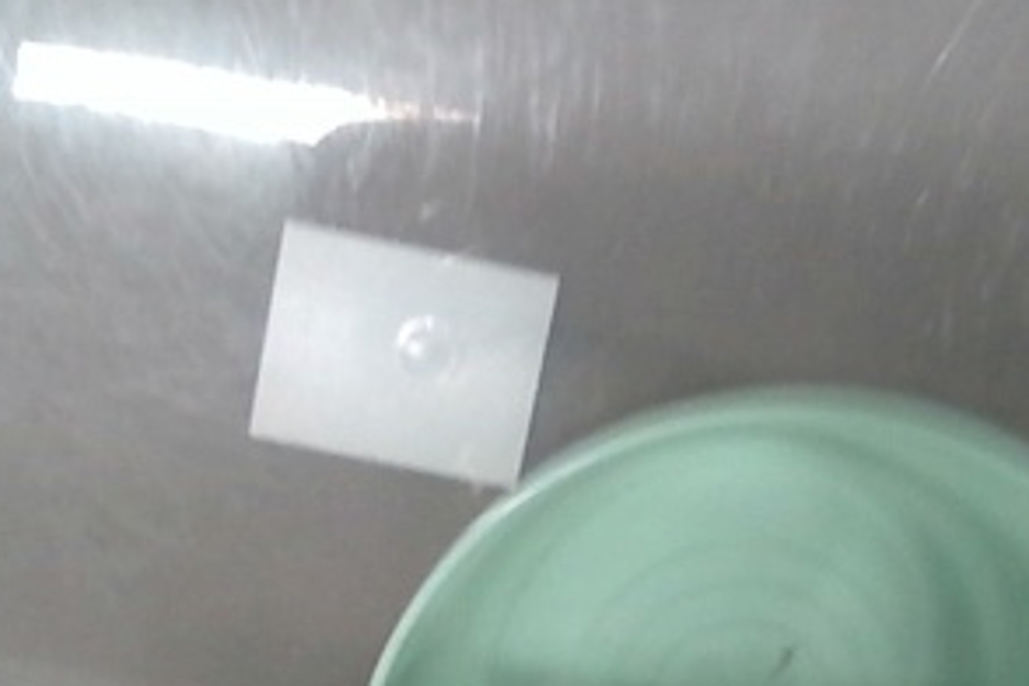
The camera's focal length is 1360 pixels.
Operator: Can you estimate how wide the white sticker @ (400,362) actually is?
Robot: 1.8 in
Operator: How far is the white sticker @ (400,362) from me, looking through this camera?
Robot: 8.9 in
